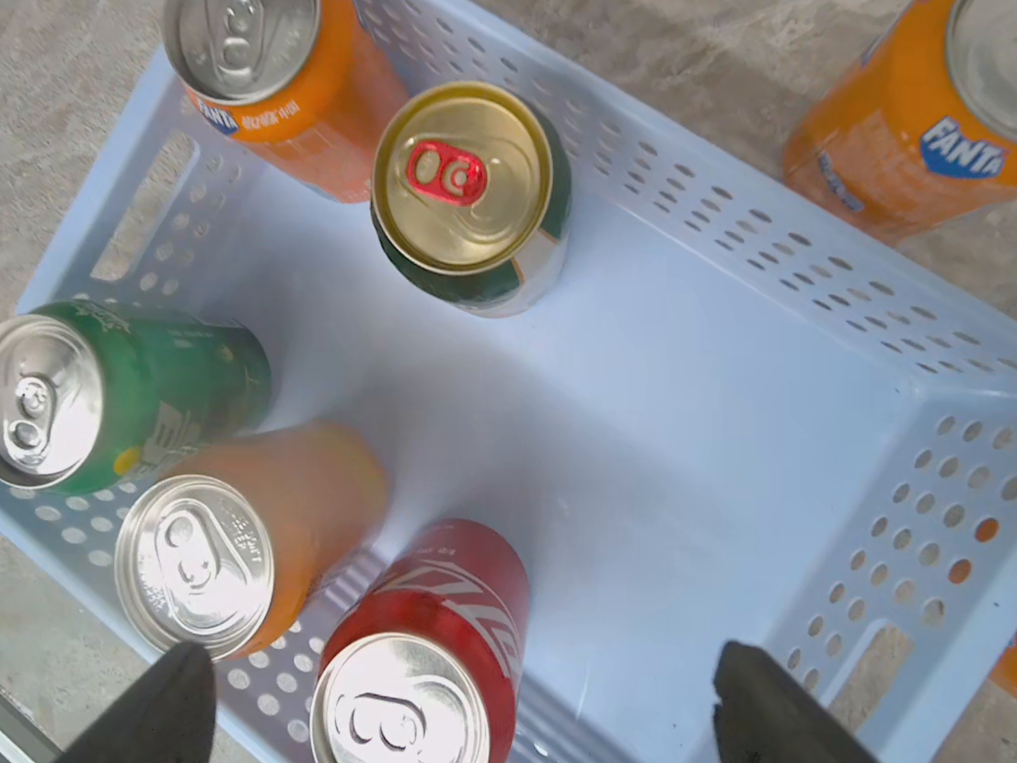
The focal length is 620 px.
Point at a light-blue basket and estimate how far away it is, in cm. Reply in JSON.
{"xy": [762, 444], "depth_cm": 27.2}
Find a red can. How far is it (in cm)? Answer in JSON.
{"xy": [419, 674], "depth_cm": 18.4}
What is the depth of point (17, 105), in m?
0.360
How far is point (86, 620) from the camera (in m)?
0.331
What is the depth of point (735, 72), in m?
0.288
